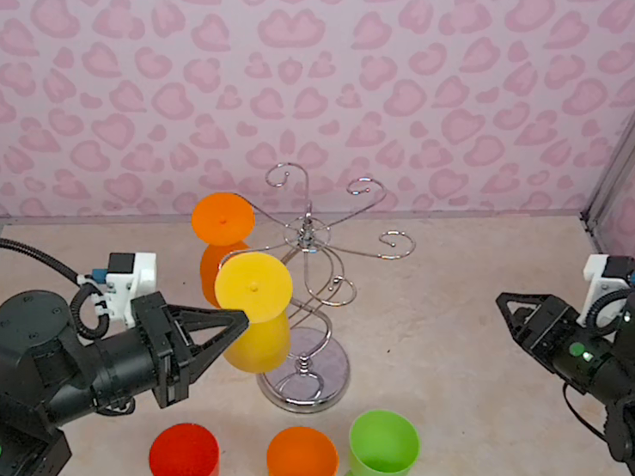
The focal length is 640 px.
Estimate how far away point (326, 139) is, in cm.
113.4
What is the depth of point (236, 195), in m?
0.792
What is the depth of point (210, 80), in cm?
104.5
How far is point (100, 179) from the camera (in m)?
1.192
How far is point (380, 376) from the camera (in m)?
1.012
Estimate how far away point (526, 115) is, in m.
1.097
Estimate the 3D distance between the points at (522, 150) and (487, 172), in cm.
6.9
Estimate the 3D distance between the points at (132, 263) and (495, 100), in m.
0.747
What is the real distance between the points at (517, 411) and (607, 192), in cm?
49.3
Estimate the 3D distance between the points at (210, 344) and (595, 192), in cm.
96.7
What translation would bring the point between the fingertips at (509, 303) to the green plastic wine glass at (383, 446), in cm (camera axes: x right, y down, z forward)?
-14.7, 18.4, 3.4
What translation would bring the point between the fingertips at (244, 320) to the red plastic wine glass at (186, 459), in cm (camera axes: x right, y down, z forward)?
-7.5, 18.3, 17.8
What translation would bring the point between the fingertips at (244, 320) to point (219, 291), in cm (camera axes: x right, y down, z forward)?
-2.4, -2.7, 1.3
